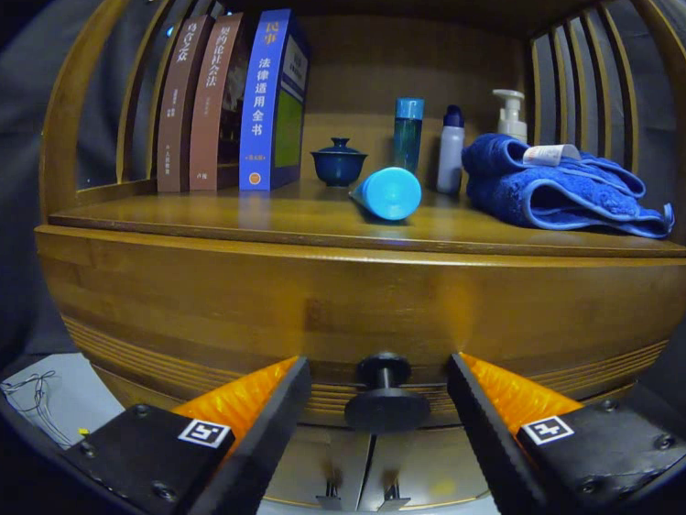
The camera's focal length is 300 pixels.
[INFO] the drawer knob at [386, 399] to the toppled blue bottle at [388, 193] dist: 12 centimeters
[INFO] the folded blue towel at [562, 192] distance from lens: 16 centimeters
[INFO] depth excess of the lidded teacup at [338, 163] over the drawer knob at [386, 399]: 24 centimeters
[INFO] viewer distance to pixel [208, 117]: 29 centimeters
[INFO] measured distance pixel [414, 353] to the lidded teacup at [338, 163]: 29 centimeters
